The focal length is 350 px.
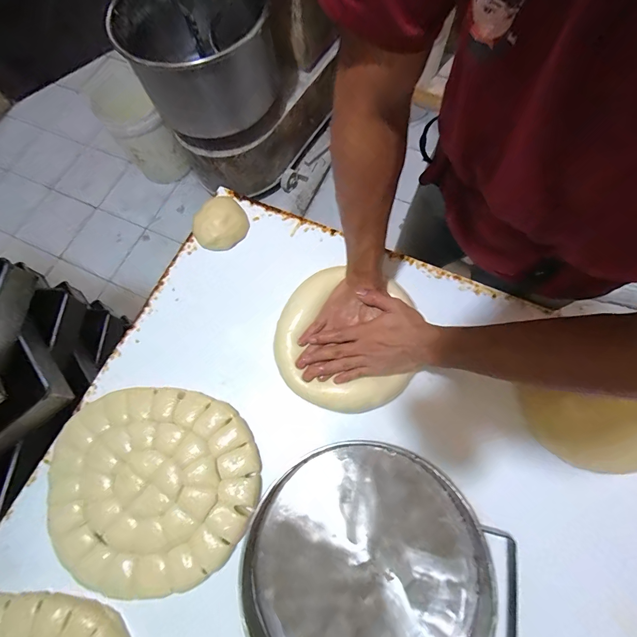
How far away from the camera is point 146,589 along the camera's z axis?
0.482 meters

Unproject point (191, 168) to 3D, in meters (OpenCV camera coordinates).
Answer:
(-0.632, -0.748, 1.741)

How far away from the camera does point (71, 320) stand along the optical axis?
671 mm

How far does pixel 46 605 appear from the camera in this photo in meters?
0.485

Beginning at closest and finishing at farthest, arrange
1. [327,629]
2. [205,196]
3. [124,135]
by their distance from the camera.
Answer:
1. [327,629]
2. [124,135]
3. [205,196]

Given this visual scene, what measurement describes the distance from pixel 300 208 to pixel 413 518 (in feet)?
4.794

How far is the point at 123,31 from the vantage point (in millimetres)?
1130

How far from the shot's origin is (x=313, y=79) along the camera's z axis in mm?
1453

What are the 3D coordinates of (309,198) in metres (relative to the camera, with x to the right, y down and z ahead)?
(-0.044, -0.581, 1.697)

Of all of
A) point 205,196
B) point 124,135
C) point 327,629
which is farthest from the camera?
point 205,196

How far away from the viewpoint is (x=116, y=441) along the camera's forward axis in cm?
54.6

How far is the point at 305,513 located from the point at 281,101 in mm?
1429

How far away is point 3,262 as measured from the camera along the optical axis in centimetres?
53.8

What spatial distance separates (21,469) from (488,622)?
2.354 ft

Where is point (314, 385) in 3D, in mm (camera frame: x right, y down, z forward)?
(-7, 105, 542)

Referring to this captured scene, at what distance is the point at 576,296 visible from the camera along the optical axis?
1.669 feet

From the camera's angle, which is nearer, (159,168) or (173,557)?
(173,557)

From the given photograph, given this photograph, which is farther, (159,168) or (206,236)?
(159,168)

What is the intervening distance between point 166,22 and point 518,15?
1466mm

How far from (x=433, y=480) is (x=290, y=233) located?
1.593ft

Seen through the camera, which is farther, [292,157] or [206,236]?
[292,157]

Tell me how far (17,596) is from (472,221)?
0.840m

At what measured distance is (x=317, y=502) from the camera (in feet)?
1.702
